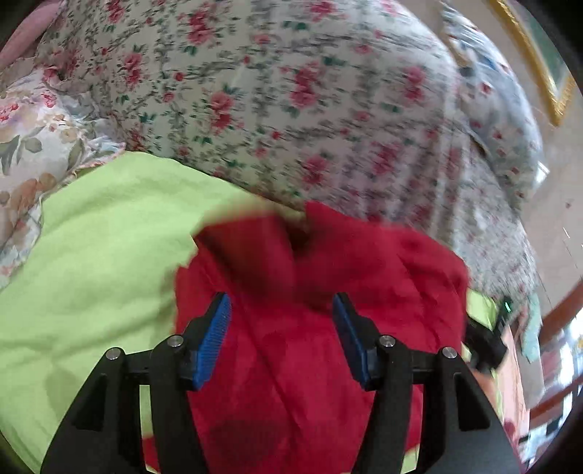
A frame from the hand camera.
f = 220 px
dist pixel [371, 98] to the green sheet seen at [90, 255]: 36.2 cm
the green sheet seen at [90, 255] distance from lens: 17.6 cm
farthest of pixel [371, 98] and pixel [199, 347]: Pixel [371, 98]
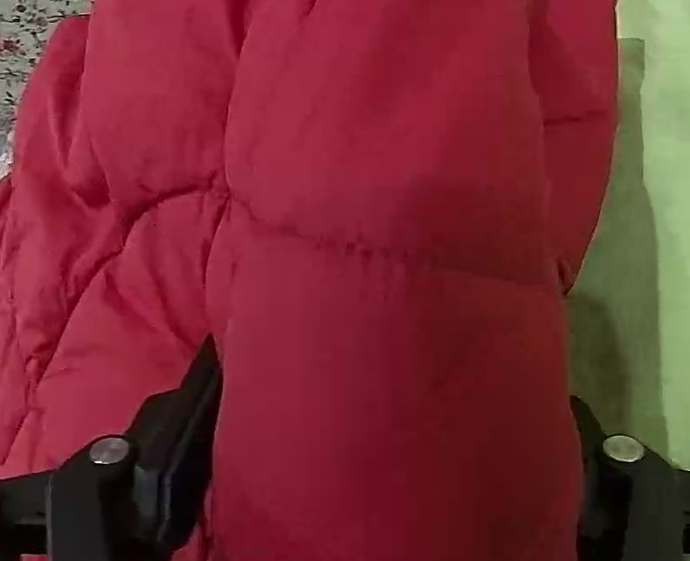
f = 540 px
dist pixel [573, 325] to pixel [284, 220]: 7.7 cm
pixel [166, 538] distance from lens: 7.3 cm
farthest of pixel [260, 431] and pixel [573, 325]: Pixel [573, 325]
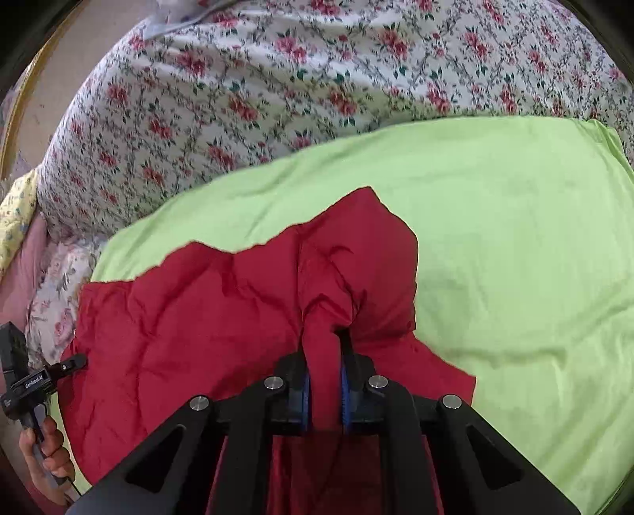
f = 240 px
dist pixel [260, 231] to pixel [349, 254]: 21.3 cm
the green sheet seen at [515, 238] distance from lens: 18.4 cm
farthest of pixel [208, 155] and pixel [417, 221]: Pixel [208, 155]
